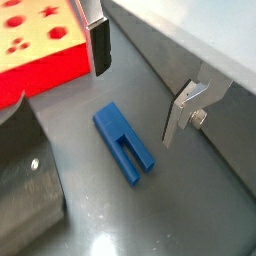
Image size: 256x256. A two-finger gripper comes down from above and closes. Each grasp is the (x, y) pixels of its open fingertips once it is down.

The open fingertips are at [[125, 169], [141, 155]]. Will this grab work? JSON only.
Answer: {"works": false, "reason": "too_narrow"}

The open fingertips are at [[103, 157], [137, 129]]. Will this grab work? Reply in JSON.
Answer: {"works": true}

